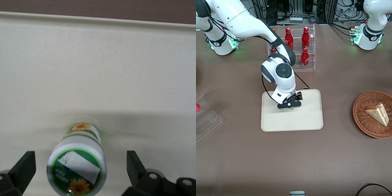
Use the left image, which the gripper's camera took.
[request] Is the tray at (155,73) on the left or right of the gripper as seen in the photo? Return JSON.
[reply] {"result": "right"}
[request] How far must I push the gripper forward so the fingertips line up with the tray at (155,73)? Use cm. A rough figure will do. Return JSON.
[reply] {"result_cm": 7}
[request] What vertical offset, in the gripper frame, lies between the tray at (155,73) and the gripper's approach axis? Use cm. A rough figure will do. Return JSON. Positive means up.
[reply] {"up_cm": 8}
